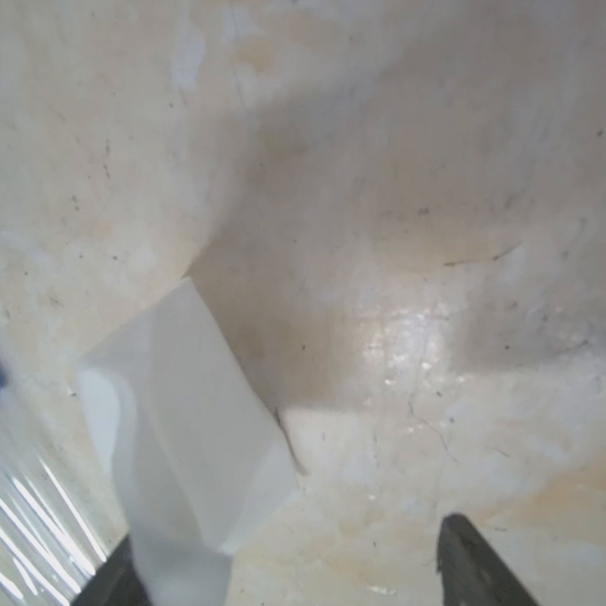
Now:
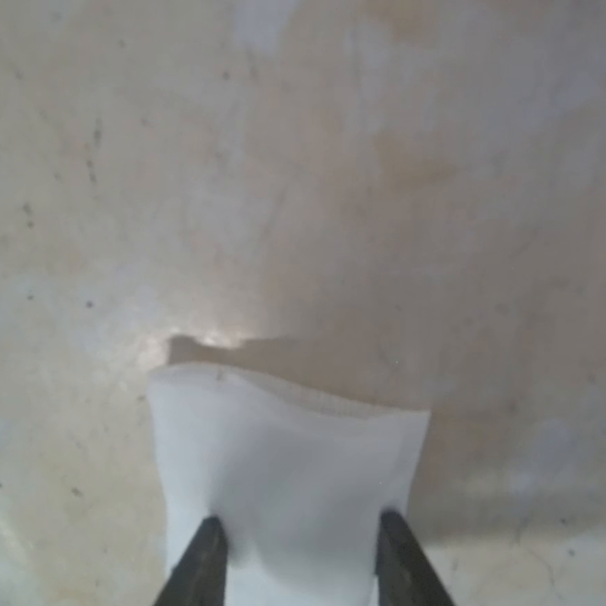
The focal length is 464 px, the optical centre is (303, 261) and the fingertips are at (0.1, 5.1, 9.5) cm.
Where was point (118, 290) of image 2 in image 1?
[130, 246]
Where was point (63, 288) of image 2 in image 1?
[99, 248]
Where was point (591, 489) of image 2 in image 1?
[450, 365]
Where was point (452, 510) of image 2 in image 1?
[363, 389]
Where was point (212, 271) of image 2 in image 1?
[181, 227]
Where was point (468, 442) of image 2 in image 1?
[361, 334]
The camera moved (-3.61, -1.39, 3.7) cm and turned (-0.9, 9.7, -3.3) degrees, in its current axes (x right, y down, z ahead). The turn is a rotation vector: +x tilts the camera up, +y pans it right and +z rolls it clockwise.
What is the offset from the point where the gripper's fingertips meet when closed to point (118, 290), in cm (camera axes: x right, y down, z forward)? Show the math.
Match in image 1: (130, 246)
Lens distortion: small
Without the rotation = (130, 246) rotated by (0.9, -9.7, 3.3) degrees = (35, 224)
Disparity in x = 35 − 118 = -83 px
Pixels from centre = 35 − 303 = -268 px
Depth = (focal length × move right − pixels from centre × move ahead) / disparity = (464 × (-3.61) − (-268) × 3.7) / (-83) = (-1675.04 − (-991.6)) / (-83) = -683.44 / (-83) = 8.2 cm
Right of the camera = (x − centre x) × depth / focal length = (118 − 303) × 8.2 / 464 = -3.3 cm
Down from the camera = (y − centre y) × depth / focal length = (290 − 261) × 8.2 / 464 = 0.5 cm
From the fingertips = (right, down, depth) − fingertips = (-3.3, 0.5, 8.2) − (0.1, 5.1, 9.5) = (-3.4, -4.6, -1.3) cm
Would closing now pinch that exact spot? no
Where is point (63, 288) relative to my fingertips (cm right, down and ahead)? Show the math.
Match in image 1: (99, 248)
Lens distortion: small
Without the rotation = (99, 248) rotated by (0.9, -9.7, 3.3) degrees = (-2, 224)
Disparity in x = -2 − 63 = -65 px
Pixels from centre = -2 − 303 = -305 px
Depth = (focal length × move right − pixels from centre × move ahead) / disparity = (464 × (-3.61) − (-305) × 3.7) / (-65) = (-1675.04 − (-1128.5)) / (-65) = -546.54 / (-65) = 8.4 cm
Right of the camera = (x − centre x) × depth / focal length = (63 − 303) × 8.4 / 464 = -4.3 cm
Down from the camera = (y − centre y) × depth / focal length = (288 − 261) × 8.4 / 464 = 0.5 cm
From the fingertips = (right, down, depth) − fingertips = (-4.3, 0.5, 8.4) − (0.1, 5.1, 9.5) = (-4.4, -4.6, -1.1) cm
Would closing now pinch that exact spot? no
